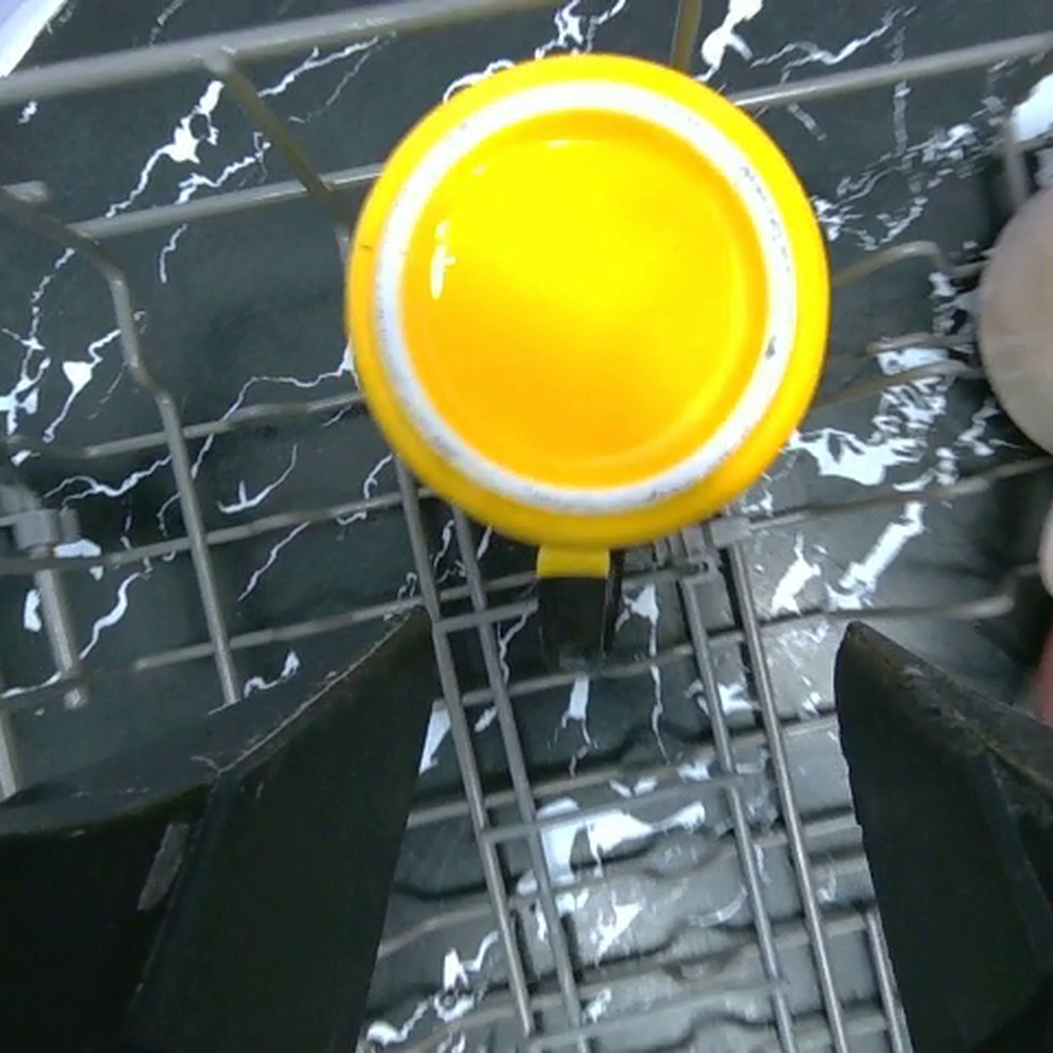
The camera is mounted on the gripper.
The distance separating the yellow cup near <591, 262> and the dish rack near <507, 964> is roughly 19 centimeters.
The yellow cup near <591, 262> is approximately 8 centimeters in width.
